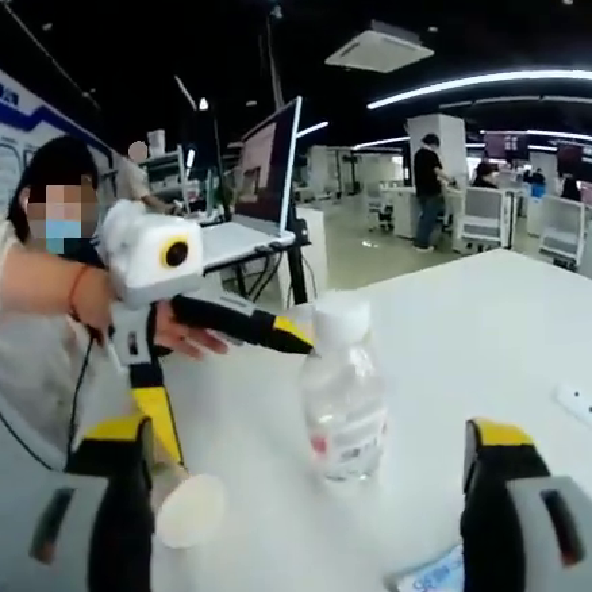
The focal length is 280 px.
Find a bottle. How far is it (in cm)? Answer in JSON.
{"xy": [341, 379], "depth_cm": 15.3}
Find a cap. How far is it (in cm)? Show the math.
Location: (341, 314)
Endpoints: (314, 321), (369, 321)
Size in pixels = 369 − 314 = 55 px
Physical size ≈ 2.9 cm
Depth = focal length × physical size ÷ size in pixels = 280 × 2.9 ÷ 55 = 14.8 cm
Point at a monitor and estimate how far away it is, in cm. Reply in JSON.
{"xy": [262, 173], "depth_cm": 52.8}
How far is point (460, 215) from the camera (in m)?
2.354
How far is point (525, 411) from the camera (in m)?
0.235
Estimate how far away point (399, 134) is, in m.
5.134
